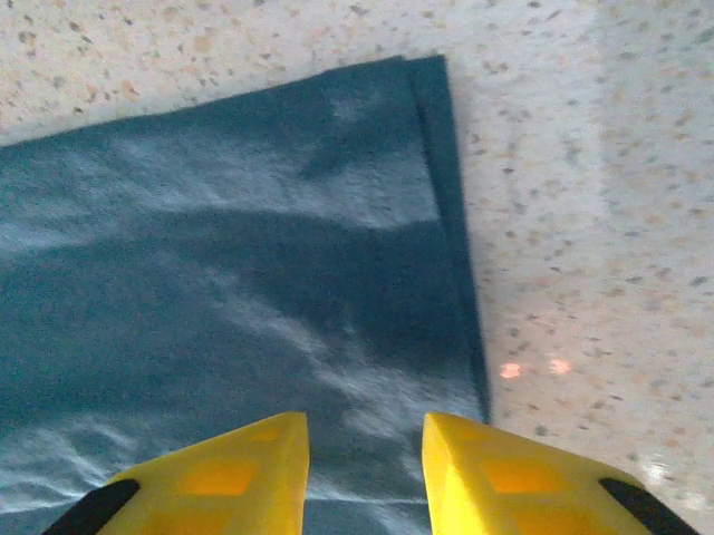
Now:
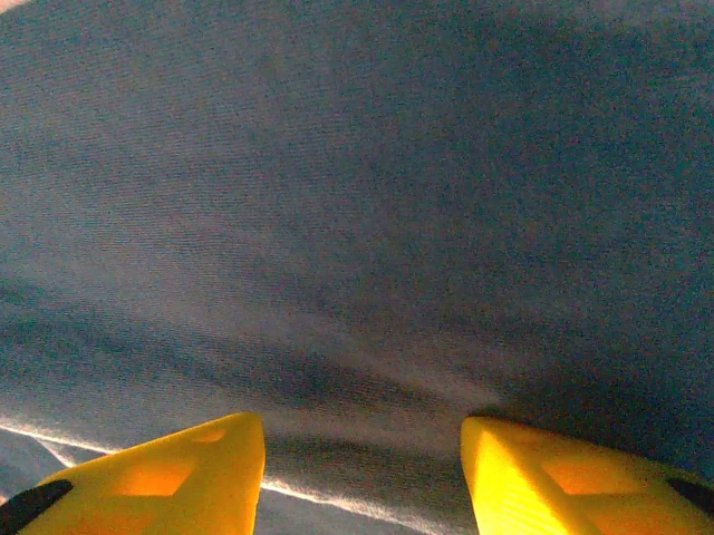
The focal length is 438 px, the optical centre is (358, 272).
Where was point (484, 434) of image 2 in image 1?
on the gripper
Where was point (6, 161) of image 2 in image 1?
out of view
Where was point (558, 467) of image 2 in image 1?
on the gripper
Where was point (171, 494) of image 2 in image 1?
on the gripper
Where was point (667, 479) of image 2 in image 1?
on the gripper
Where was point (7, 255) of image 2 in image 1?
out of view
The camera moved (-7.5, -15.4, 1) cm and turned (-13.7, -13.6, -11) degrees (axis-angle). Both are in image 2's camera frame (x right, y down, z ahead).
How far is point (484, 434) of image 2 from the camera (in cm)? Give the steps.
Same point in image 1: it moves with the camera, so can't triangulate
Depth by eye ~ 8.2 cm
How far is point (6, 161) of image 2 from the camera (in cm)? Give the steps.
Same point in image 1: out of view, so can't triangulate
Depth by eye ~ 11.5 cm
